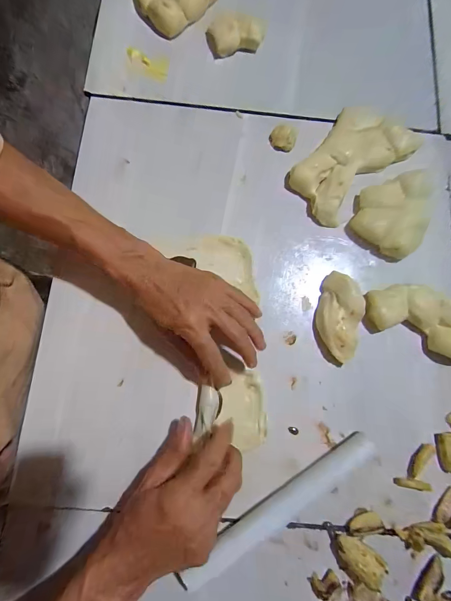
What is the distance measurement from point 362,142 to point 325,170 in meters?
0.06

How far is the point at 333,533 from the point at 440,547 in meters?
0.11

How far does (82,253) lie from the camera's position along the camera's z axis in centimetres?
26.8

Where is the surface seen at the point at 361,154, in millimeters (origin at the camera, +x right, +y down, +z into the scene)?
(175, -188, 364)

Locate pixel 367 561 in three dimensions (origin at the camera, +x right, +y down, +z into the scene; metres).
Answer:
(0.136, 0.250, 0.272)

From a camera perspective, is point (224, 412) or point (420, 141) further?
point (420, 141)

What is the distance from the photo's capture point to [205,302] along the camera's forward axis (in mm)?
268

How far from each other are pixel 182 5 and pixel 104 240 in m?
0.39

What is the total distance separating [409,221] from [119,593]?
1.533 ft

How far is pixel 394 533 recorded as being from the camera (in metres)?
0.29

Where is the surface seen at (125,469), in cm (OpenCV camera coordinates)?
(-11.0, 18.7, 31.3)

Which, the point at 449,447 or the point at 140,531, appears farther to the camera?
the point at 449,447

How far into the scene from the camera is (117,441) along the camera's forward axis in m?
0.33

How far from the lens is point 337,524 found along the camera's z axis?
294 mm

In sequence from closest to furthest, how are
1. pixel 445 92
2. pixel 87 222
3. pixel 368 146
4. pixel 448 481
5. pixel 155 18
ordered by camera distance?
pixel 87 222 < pixel 448 481 < pixel 368 146 < pixel 155 18 < pixel 445 92

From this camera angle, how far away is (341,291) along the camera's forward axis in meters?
0.33

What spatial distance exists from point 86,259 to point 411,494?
417 mm

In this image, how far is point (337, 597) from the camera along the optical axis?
0.916 feet

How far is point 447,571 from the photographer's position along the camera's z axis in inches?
11.38

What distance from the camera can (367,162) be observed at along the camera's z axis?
366mm

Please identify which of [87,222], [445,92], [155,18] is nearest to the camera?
[87,222]

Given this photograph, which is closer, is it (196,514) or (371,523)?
(196,514)

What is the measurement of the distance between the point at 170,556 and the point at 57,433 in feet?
0.58
